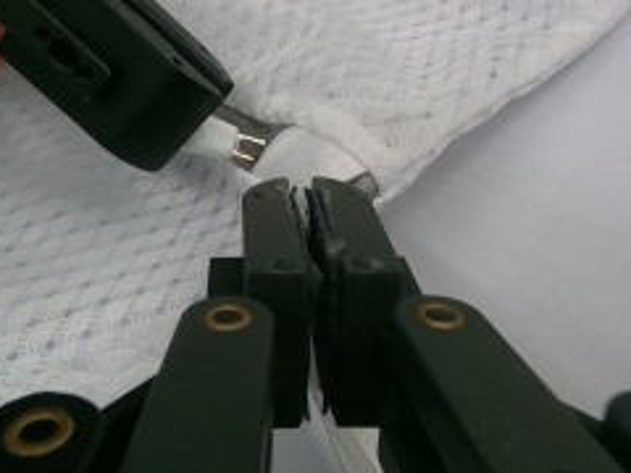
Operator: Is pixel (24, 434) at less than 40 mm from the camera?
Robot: No.
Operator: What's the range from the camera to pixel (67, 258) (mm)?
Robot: 128 mm.
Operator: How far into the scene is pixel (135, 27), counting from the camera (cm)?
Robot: 10.4 cm.
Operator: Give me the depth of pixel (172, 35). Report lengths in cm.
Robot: 10.5 cm.
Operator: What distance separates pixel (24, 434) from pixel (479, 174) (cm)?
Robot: 12.4 cm.
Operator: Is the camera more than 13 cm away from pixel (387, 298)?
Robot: No.
